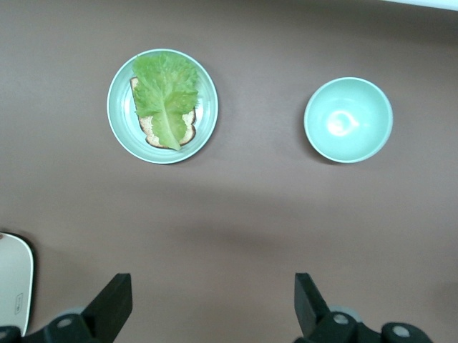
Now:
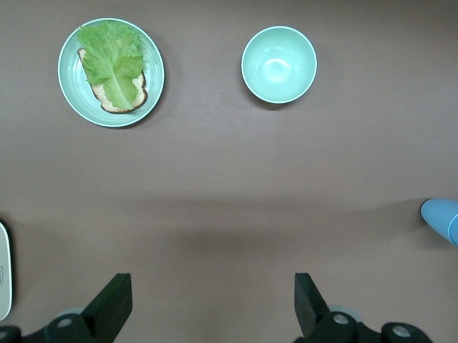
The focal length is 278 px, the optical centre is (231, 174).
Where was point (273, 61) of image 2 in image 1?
[339, 113]
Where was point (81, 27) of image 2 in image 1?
[137, 56]
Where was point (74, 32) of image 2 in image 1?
[129, 60]
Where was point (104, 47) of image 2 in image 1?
[157, 79]
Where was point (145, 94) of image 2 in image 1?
[194, 132]
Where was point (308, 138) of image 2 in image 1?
[367, 201]
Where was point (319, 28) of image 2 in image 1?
[395, 81]
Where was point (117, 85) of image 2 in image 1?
[166, 121]
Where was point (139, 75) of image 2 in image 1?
[191, 111]
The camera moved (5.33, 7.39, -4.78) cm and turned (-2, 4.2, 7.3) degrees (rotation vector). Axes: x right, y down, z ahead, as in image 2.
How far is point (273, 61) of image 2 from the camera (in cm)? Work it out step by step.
In image 1: (339, 113)
Lens distortion: small
Corrected for the turn = (339, 113) rotated by (2, -4.2, -7.3) degrees = (308, 93)
Disparity in x = 308 - 273 = 35 px
Pixels from centre = 308 - 231 = 77 px
Depth = (focal length * move right - pixels from centre * move ahead) / disparity = (278 * 5.33 - 77 * (-4.78)) / 35 = (1481.74 - (-368.06)) / 35 = 1849.8 / 35 = 52.9 cm
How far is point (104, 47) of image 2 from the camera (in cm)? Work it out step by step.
In image 1: (157, 79)
Lens distortion: small
Corrected for the turn = (157, 79) rotated by (2, -4.2, -7.3) degrees = (121, 78)
Disparity in y = 78 - 47 = 31 px
Pixels from centre = 78 - 174 = -96 px
Depth = (focal length * move down - pixels from centre * move ahead) / disparity = (278 * 7.39 - (-96) * (-4.78)) / 31 = (2054.42 - 458.88) / 31 = 1595.54 / 31 = 51.5 cm
